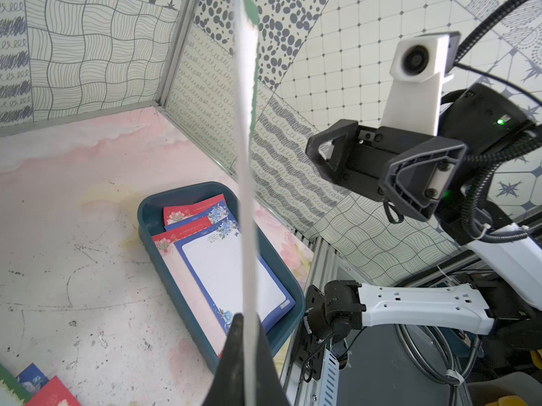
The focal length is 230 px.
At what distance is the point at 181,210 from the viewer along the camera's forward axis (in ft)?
1.710

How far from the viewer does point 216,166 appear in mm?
723

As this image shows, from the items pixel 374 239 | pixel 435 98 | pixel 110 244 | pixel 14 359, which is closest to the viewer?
pixel 435 98

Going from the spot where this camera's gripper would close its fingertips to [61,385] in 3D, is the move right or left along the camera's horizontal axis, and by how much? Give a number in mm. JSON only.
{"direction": "left", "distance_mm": 250}

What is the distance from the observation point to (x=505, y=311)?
1.353 ft

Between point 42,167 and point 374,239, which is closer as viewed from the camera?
point 42,167

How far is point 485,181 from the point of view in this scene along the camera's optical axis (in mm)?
272

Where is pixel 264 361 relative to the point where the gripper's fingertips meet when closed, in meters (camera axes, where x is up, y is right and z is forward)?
(0.004, 0.008, -0.026)

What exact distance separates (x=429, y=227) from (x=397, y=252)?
0.371 feet

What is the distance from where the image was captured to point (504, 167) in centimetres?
57.9

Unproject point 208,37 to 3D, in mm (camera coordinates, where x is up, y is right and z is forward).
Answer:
(466, -188, 654)

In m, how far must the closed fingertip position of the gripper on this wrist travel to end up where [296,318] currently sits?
0.420

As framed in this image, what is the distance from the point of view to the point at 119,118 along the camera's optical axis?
59.3 centimetres

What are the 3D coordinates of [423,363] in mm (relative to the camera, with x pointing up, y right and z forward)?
(-413, 414, 690)

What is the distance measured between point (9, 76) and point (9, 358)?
0.450 meters

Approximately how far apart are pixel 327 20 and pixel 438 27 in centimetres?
22.4

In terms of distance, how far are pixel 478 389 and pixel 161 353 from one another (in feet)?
4.344

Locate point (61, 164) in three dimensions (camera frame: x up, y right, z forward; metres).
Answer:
(0.076, -0.436, 0.426)

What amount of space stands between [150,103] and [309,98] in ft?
1.740

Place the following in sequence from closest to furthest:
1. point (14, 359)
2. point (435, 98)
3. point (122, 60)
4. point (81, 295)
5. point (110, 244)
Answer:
point (435, 98) < point (14, 359) < point (81, 295) < point (110, 244) < point (122, 60)

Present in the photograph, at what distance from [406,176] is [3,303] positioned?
49.8 centimetres

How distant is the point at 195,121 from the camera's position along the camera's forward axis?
79.5cm

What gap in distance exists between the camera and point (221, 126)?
2.515 ft

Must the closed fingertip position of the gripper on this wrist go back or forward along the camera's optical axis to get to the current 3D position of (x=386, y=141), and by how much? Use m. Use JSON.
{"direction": "forward", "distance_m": 0.141}

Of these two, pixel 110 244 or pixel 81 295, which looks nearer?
pixel 81 295

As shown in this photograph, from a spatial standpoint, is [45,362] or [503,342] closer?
[45,362]

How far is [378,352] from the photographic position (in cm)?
63.9
